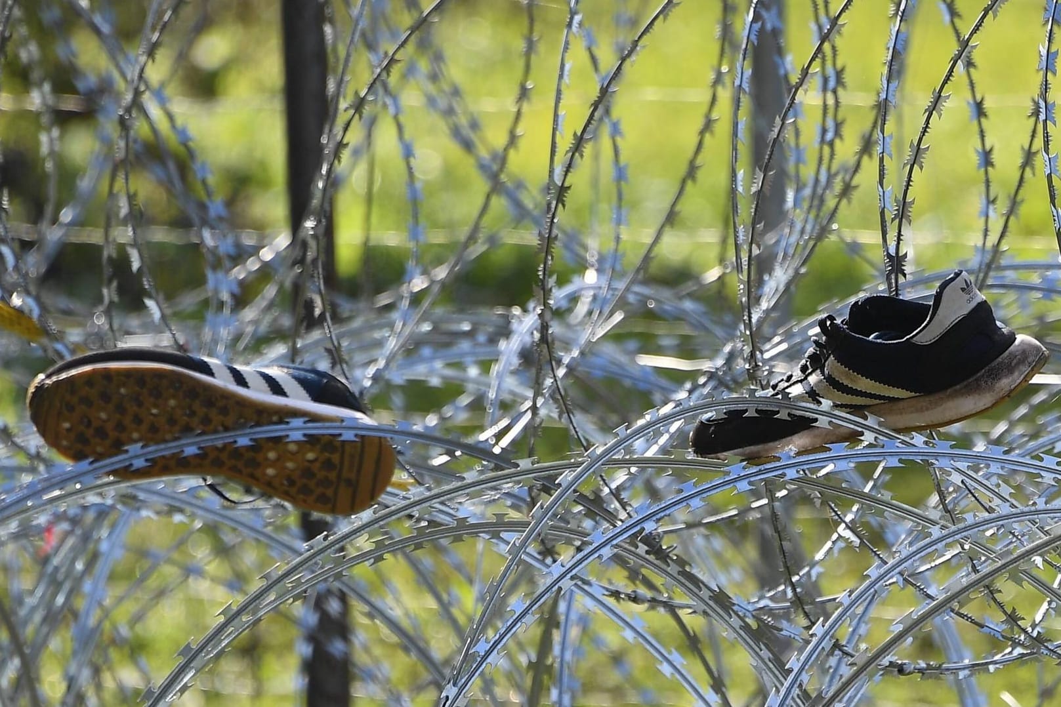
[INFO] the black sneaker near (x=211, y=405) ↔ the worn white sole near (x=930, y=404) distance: 53 cm
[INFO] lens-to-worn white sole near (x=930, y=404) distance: 146 cm
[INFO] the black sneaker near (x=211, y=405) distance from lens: 146 cm
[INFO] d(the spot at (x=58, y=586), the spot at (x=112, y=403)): 35 cm
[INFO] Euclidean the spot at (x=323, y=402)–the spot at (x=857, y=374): 40 cm
